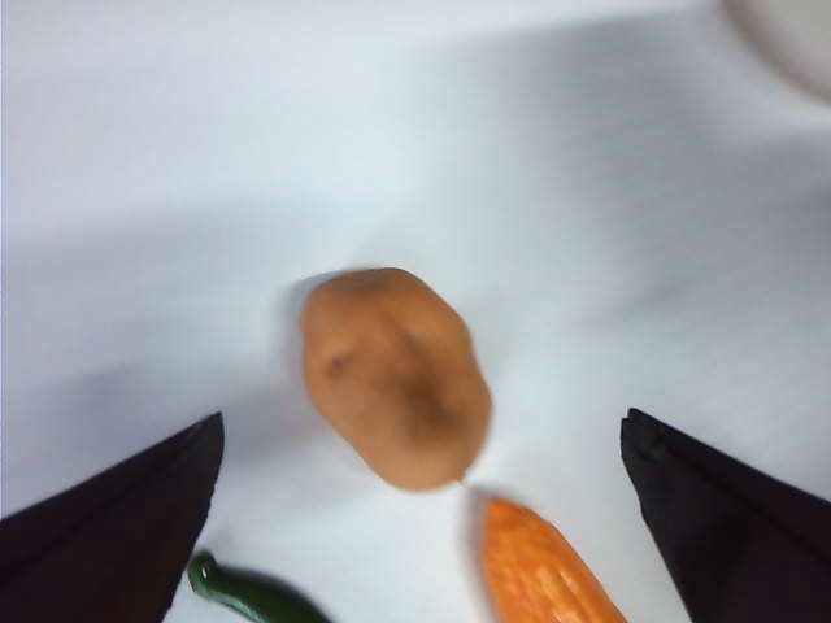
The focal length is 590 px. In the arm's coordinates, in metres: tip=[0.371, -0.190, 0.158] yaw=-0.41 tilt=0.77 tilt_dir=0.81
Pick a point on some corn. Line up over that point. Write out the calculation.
Corn: pixel (540, 571)
Going straight down, the gripper lands at: (328, 479)
Gap right in the image ≈ 0.074 m
Gap up in the image ≈ -0.035 m
Image right, in the arm's axes = (cos(yaw), sin(yaw)) = (cos(-0.41), sin(-0.41)) = (0.917, -0.399)
Image up, in the arm's axes = (-sin(yaw), cos(yaw)) = (0.399, 0.917)
Move = gap right × image right + gap up × image up = 0.074 × (0.917, -0.399) + (-0.035) × (0.399, 0.917) = (0.054, -0.062) m
Goal = tip + move = (0.371, -0.190) + (0.054, -0.062) = (0.425, -0.252) m
Length of the move = √(0.054² + (-0.062)²) = 0.082 m
Lined up to begin with (within 0.02 m)? 0.082 ≥ 0.02, so no
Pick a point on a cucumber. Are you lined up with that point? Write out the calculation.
Cucumber: pixel (248, 593)
Going straight down, the gripper lands at: (328, 479)
Gap right in the image ≈ -0.030 m
Gap up in the image ≈ -0.042 m
Image right, in the arm's axes = (cos(yaw), sin(yaw)) = (cos(-0.41), sin(-0.41)) = (0.917, -0.399)
Image up, in the arm's axes = (-sin(yaw), cos(yaw)) = (0.399, 0.917)
Move = gap right × image right + gap up × image up = -0.030 × (0.917, -0.399) + (-0.042) × (0.399, 0.917) = (-0.044, -0.027) m
Goal = tip + move = (0.371, -0.190) + (-0.044, -0.027) = (0.327, -0.217) m
Length of the move = √((-0.044)² + (-0.027)²) = 0.052 m
Lined up (within 0.02 m)? 0.052 ≥ 0.02, so no
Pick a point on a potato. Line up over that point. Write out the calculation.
Potato: pixel (392, 377)
Going straight down, the gripper lands at: (328, 479)
Gap right in the image ≈ 0.012 m
Gap up in the image ≈ 0.031 m
Image right, in the arm's axes = (cos(yaw), sin(yaw)) = (cos(-0.41), sin(-0.41)) = (0.917, -0.399)
Image up, in the arm's axes = (-sin(yaw), cos(yaw)) = (0.399, 0.917)
Move = gap right × image right + gap up × image up = 0.012 × (0.917, -0.399) + 0.031 × (0.399, 0.917) = (0.023, 0.024) m
Goal = tip + move = (0.371, -0.190) + (0.023, 0.024) = (0.394, -0.166) m
Length of the move = √(0.023² + 0.024²) = 0.033 m
Lined up to begin with (within 0.02 m)? 0.033 ≥ 0.02, so no
